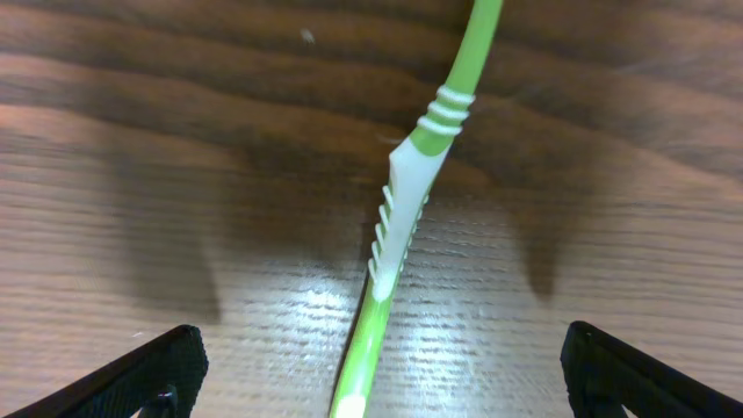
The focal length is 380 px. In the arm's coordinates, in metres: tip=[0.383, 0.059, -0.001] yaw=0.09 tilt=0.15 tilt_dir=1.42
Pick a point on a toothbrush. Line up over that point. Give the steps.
Toothbrush: at (419, 155)
Spot straight below the gripper: (370, 334)
Error right in the image ≈ 0.010 m
Error up in the image ≈ 0.047 m
Image right, in the arm's axes = (cos(yaw), sin(yaw)) = (cos(0.09), sin(0.09)) = (0.996, 0.090)
Image up, in the arm's axes = (-sin(yaw), cos(yaw)) = (-0.090, 0.996)
Move = error right * image right + error up * image up = 0.010 * (0.996, 0.090) + 0.047 * (-0.090, 0.996) = (0.006, 0.048) m
New position = tip + move = (0.383, 0.059) + (0.006, 0.048) = (0.389, 0.107) m
Length of the move = sqrt(0.006^2 + 0.048^2) = 0.048 m
Lined up already (within 0.02 m)? 0.048 >= 0.02, so no
